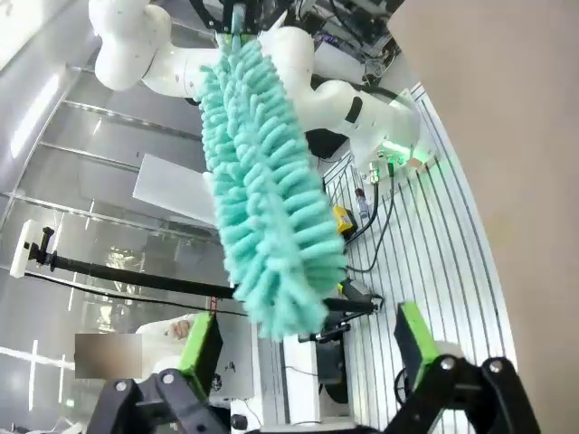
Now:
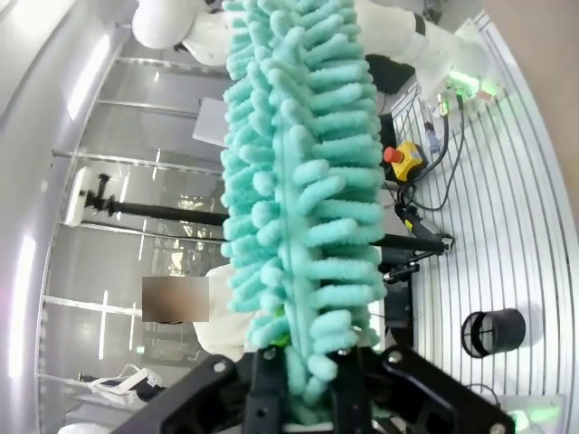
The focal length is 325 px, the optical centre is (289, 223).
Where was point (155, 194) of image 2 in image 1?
[86, 245]
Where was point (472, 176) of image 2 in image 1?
[401, 238]
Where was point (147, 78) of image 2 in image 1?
[89, 125]
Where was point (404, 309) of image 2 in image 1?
[337, 367]
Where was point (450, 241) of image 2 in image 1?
[379, 301]
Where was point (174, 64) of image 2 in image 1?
[117, 114]
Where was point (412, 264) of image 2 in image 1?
[343, 324]
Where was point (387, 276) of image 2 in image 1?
[319, 336]
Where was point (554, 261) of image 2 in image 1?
[482, 314]
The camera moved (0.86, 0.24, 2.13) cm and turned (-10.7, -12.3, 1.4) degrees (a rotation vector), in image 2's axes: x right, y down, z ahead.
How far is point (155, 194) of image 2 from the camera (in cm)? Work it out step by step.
In image 1: (86, 245)
Lens distortion: too large to triangulate
Depth ≈ 262.5 cm
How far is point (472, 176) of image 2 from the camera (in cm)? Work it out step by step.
In image 1: (401, 238)
Lens distortion: too large to triangulate
Depth ≈ 62.9 cm
